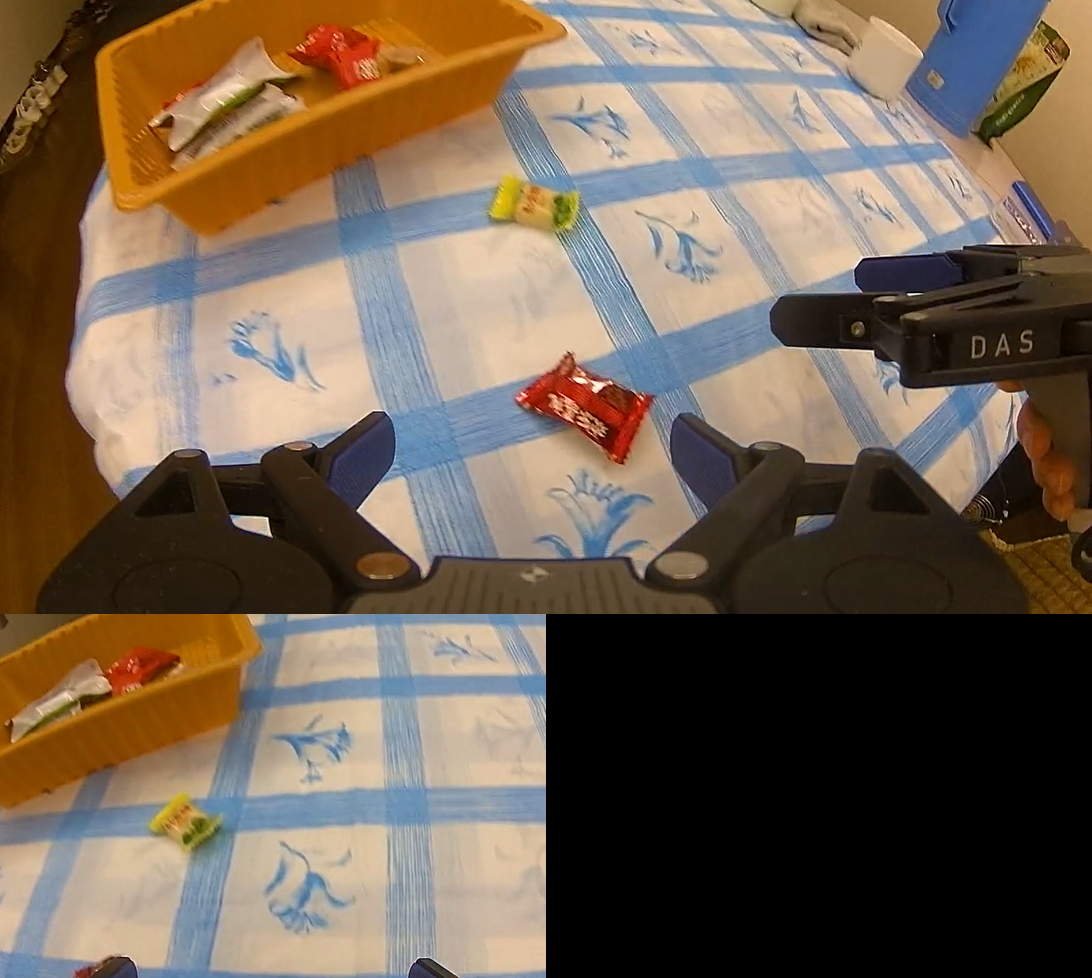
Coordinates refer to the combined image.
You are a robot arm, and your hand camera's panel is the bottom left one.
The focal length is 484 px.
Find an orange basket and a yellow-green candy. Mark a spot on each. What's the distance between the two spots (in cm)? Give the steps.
Orange basket: at (119, 745), depth ≈ 34.1 cm
Yellow-green candy: at (185, 821), depth ≈ 28.8 cm
Difference in the image plane ≈ 8.6 cm
Depth difference = 34.1 - 28.8 = 5.3 cm
Total distance = √(difference in the image plane² + depth difference²) = √(8.6² + 5.3²) = 10.1 cm
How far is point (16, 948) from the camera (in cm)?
27.2
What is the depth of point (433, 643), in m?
0.37
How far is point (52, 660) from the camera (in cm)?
43.6
